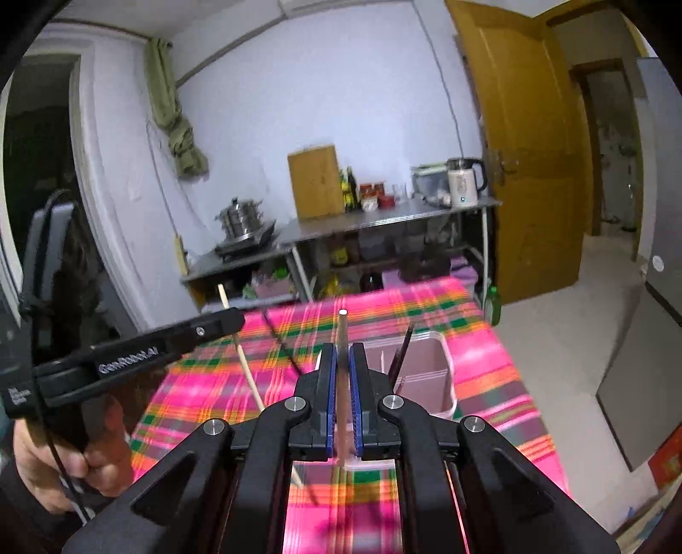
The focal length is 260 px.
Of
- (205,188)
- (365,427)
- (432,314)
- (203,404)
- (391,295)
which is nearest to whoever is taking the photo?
(365,427)

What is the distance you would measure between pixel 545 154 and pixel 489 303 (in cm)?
99.1

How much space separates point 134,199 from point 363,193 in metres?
1.355

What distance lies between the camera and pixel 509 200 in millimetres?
1180

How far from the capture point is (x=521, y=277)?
1389 millimetres

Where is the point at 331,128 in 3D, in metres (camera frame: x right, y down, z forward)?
(-0.050, -0.977, 1.420)

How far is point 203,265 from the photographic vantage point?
4.759 feet

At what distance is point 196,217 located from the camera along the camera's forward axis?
62.09 inches

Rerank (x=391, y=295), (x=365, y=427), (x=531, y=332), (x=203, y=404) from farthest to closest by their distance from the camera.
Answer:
(x=531, y=332), (x=391, y=295), (x=203, y=404), (x=365, y=427)

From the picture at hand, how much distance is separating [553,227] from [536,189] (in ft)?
0.982

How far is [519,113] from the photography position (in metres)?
0.945

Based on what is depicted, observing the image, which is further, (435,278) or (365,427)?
(435,278)

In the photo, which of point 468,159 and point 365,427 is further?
point 468,159

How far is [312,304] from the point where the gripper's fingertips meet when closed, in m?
0.585

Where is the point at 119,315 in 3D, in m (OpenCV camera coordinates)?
(-1.732, 0.229, 1.520)

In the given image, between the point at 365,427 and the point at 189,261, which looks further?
the point at 189,261

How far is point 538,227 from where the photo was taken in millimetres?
1236

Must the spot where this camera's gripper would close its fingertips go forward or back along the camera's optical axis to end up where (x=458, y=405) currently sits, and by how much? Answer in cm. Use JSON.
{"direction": "forward", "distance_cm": 20.1}

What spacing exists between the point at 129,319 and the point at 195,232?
0.878 m

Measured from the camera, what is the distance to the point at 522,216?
121.4 centimetres

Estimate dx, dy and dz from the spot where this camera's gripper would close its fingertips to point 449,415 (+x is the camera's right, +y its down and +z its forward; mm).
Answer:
(107, 90, 90)

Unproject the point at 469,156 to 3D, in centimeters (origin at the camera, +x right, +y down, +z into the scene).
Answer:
(85.7, -85.4, 141.9)

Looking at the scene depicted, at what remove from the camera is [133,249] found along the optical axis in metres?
1.041

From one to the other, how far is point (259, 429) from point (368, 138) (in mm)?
1678

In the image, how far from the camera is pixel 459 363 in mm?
400

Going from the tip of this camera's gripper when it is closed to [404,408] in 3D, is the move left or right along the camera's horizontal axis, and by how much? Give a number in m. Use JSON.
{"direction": "right", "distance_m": 0.020}

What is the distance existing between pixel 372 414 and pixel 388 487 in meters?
0.276
